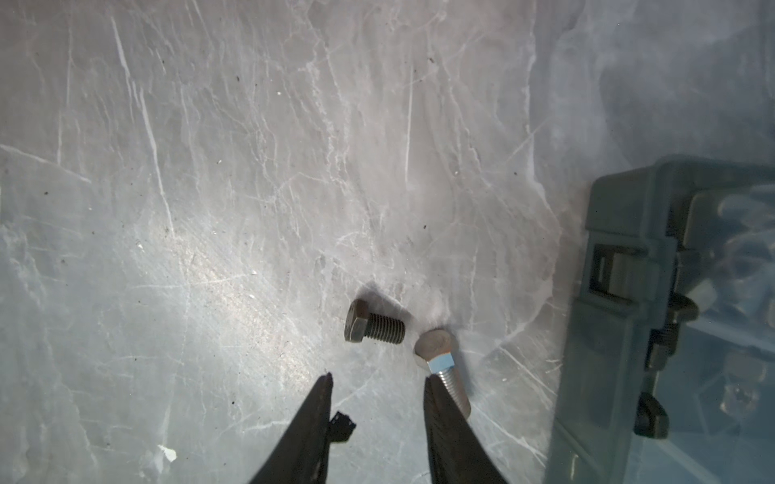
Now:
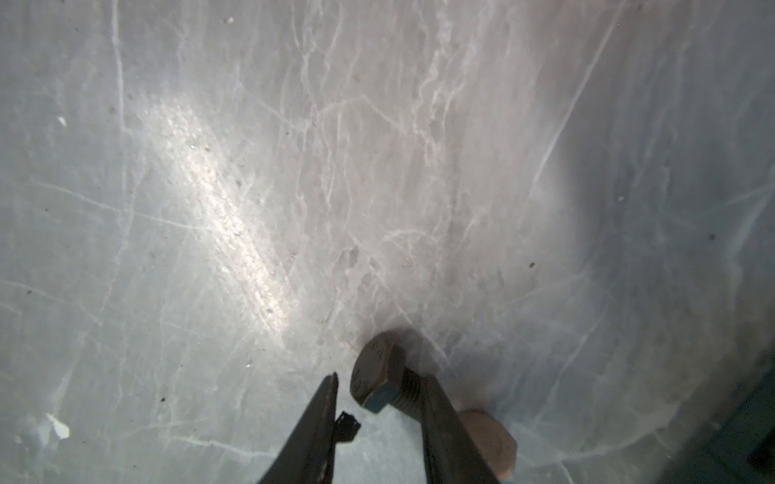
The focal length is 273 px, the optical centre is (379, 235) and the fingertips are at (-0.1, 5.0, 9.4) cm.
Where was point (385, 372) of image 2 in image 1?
[355, 314]
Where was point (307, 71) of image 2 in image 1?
[266, 171]
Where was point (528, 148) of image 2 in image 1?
[395, 165]
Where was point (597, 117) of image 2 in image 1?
[424, 137]
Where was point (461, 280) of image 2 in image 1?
[388, 251]
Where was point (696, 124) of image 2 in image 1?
[476, 121]
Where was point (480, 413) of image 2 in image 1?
[433, 330]
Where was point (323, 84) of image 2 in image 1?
[277, 174]
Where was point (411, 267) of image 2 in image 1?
[358, 254]
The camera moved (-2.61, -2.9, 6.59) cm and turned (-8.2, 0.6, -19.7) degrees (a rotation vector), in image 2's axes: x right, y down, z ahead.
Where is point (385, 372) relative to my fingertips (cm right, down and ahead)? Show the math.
Same point in image 1: (355, 314)
Lens distortion: small
Without the rotation = (355, 314) rotated by (8.2, -0.6, 19.7) degrees = (335, 261)
Parallax in y = 261 - 372 = -111 px
Pixels from centre = 261 - 235 = 26 px
Depth = (focal length * move down - pixels from centre * move ahead) / parallax = (273 * (-2.9) - 26 * 6.59) / (-111) = (-791.7 - 171.34) / (-111) = -963.04 / (-111) = 8.7 cm
Right of the camera: about 0.2 cm
Down from the camera: about 4.1 cm
Offset = (right, down, depth) - fingertips = (0.2, 4.1, 8.7) - (-0.1, 5.0, 9.4) = (0.3, -0.9, -0.7) cm
Between the fingers? maybe
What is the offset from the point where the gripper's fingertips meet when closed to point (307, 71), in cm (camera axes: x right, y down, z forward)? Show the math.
Same point in image 1: (266, 171)
Lens distortion: small, but non-square pixels can throw off triangulation
Estimated depth: about 9.0 cm
Right of the camera: about -2.4 cm
Down from the camera: about -5.1 cm
Offset = (right, down, depth) - fingertips = (-2.4, -5.1, 9.0) - (-0.1, 5.0, 9.4) = (-2.3, -10.1, -0.4) cm
Between the fingers? no
